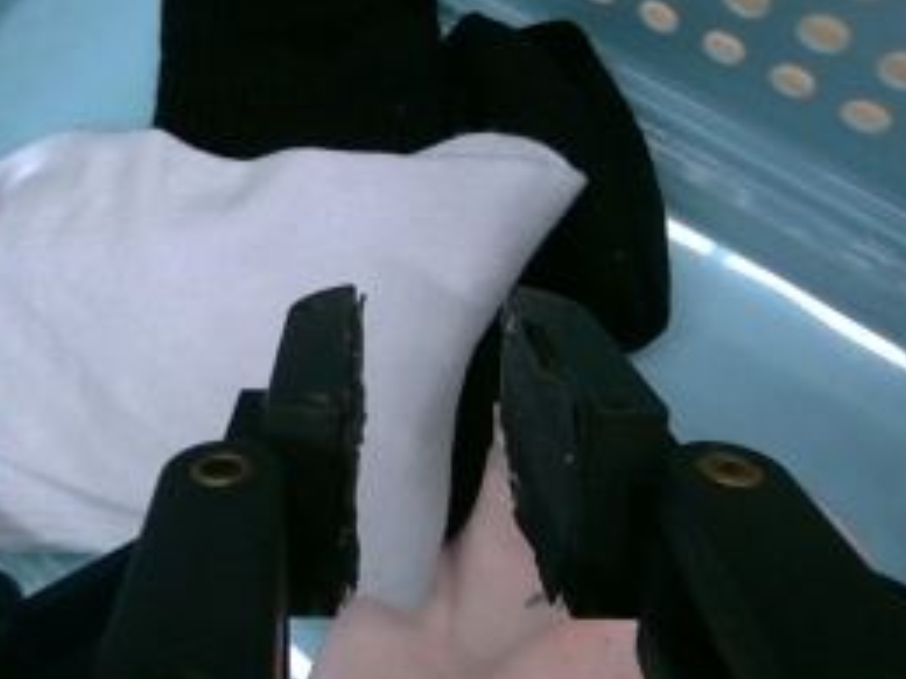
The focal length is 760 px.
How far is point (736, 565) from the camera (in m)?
0.06
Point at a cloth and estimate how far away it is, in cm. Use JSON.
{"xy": [299, 36], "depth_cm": 18.0}
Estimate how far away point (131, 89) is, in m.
0.21
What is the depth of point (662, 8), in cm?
15.6
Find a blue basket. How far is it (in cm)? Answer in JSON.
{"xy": [848, 33], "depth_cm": 13.2}
